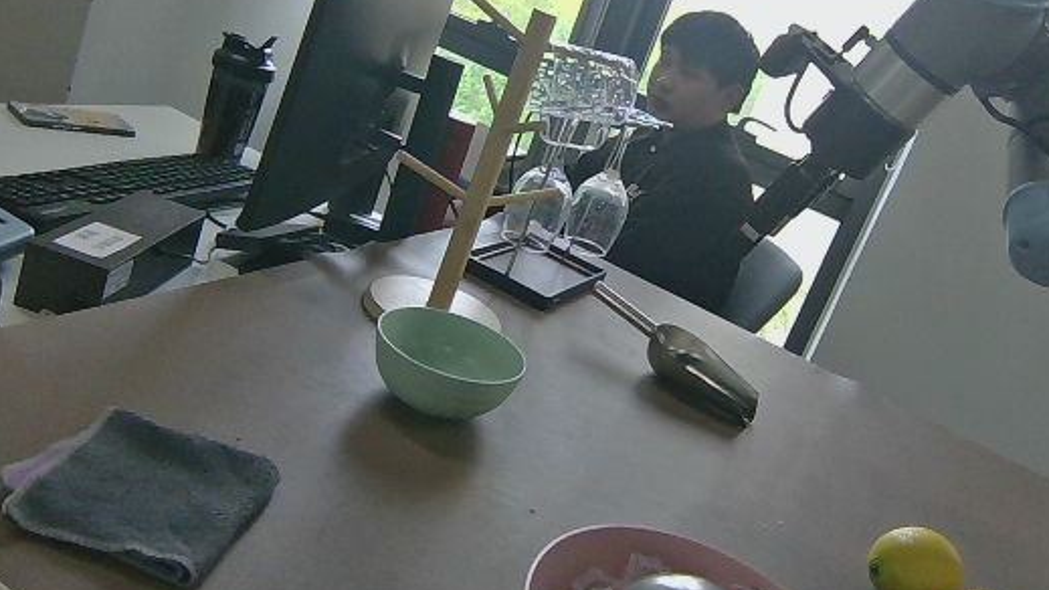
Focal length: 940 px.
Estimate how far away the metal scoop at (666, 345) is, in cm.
110.9
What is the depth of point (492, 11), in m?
0.880
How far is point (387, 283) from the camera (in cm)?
100.5
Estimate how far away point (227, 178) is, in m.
1.367
